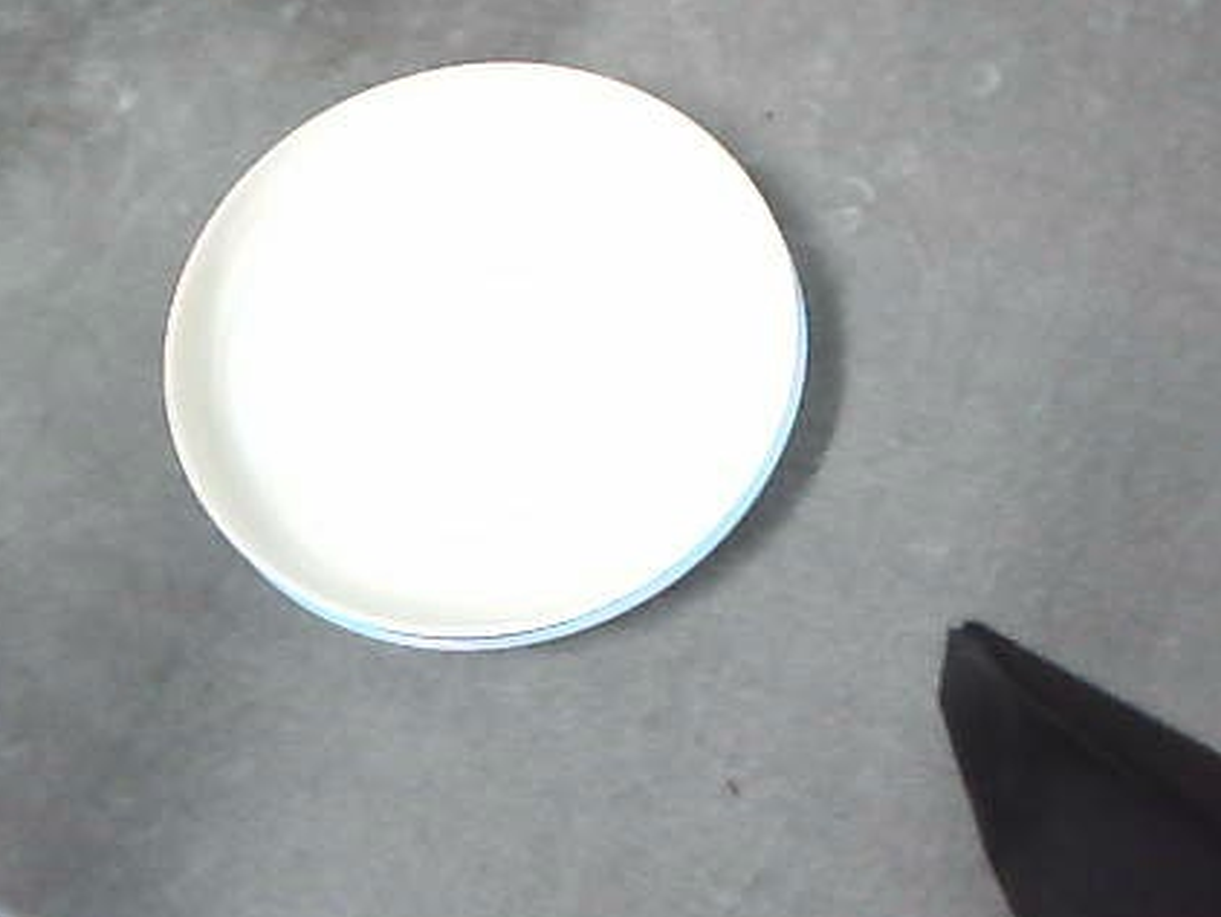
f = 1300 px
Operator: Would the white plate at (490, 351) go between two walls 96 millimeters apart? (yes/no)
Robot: no
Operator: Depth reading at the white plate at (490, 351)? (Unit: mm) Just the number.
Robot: 440
